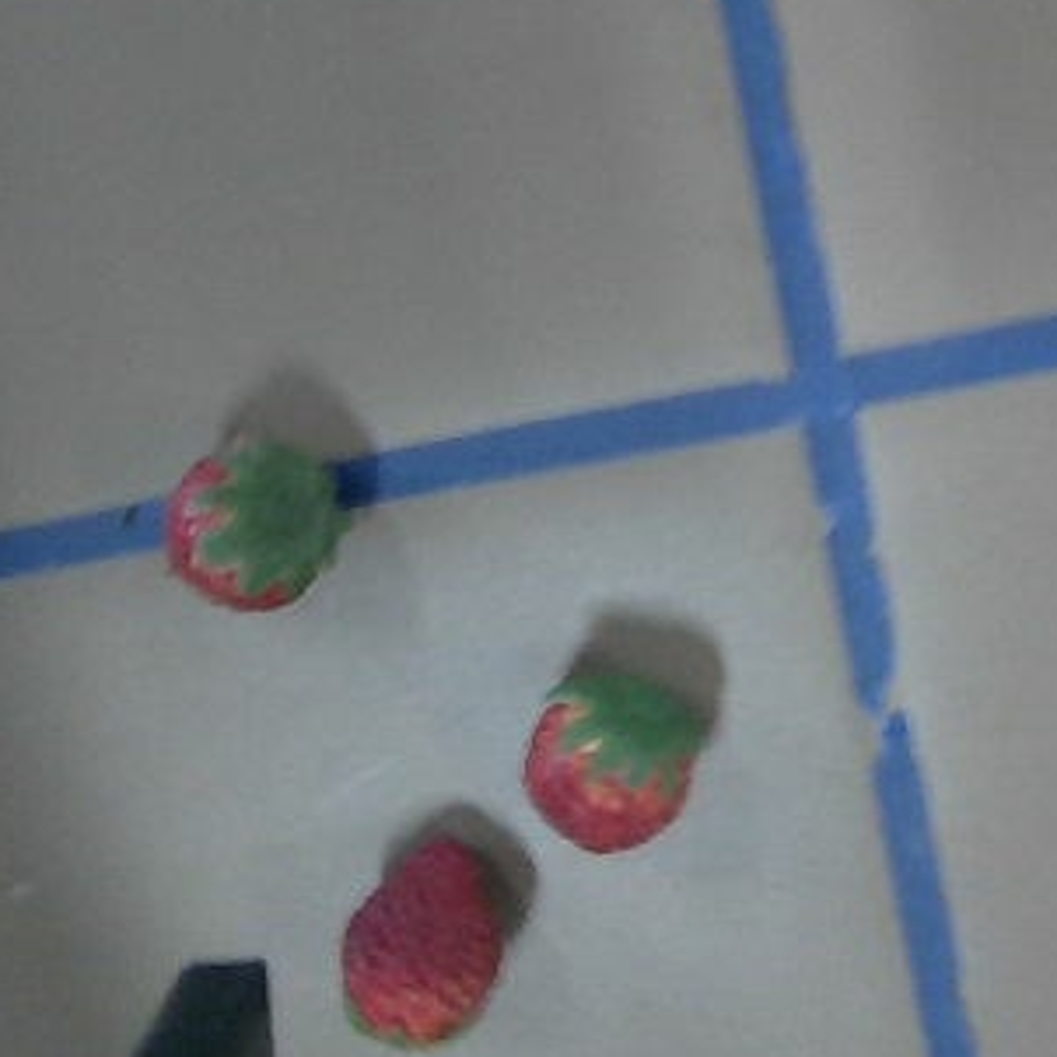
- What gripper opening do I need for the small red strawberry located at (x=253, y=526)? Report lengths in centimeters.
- It measures about 3.0 cm.
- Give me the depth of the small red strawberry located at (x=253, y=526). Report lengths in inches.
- About 11.3 in from the camera.
